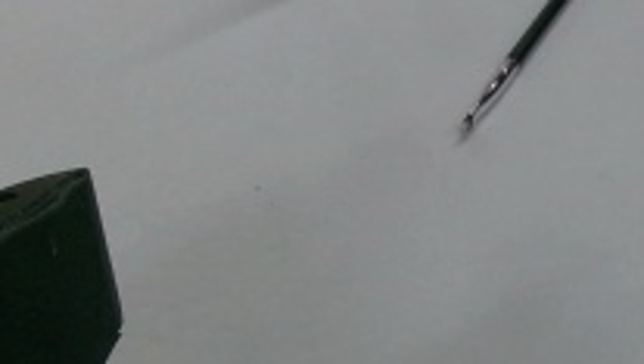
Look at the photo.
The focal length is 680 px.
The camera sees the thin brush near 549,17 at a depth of 24 cm.
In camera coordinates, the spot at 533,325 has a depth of 17 cm.
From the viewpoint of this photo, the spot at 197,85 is 24 cm away.
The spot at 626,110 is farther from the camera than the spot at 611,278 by 4 cm.
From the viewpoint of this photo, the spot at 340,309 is 18 cm away.
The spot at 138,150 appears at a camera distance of 22 cm.
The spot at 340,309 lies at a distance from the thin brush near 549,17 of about 14 cm.
